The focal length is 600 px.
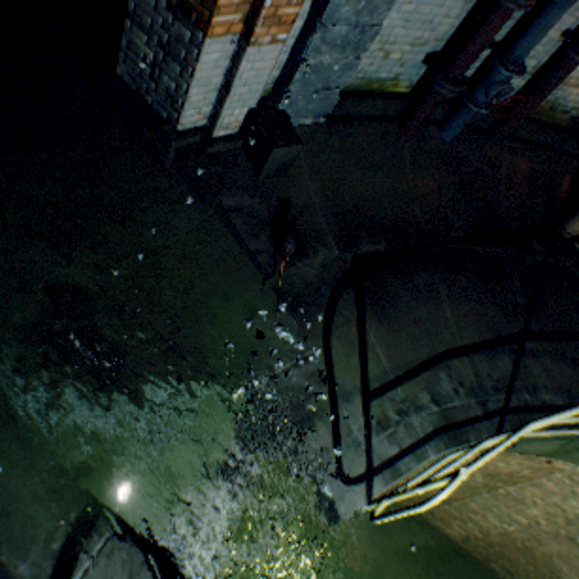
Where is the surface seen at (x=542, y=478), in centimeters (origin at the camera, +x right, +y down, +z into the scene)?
(323, 238, 807)

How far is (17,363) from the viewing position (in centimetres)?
456

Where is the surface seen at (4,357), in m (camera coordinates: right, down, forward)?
(-2.15, 0.49, 4.54)

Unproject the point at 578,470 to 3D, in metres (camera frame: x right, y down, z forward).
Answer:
(3.47, 2.14, 7.59)

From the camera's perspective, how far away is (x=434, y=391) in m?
5.59

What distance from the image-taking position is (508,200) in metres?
6.92

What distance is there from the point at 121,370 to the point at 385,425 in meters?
2.24

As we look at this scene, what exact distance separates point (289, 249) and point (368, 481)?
6.61 ft

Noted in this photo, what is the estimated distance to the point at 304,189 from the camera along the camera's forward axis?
586 cm

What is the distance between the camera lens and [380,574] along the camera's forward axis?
13.5 metres

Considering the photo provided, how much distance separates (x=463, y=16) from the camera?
17.9 feet

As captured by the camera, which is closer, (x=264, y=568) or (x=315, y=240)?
(x=315, y=240)

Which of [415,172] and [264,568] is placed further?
[264,568]

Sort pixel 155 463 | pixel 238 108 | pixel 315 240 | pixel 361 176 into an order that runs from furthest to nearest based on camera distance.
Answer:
pixel 361 176
pixel 315 240
pixel 238 108
pixel 155 463

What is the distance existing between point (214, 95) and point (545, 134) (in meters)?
4.13

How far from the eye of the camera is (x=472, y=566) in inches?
431

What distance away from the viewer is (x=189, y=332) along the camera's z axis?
518cm

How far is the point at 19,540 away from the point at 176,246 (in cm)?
253

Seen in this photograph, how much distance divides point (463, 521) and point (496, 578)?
1.51 meters

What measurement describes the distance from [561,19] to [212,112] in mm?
3492

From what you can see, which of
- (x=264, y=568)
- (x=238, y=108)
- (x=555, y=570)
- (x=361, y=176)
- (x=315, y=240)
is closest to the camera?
(x=238, y=108)

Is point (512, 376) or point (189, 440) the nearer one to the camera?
point (189, 440)

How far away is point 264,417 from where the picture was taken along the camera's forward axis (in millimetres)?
5160
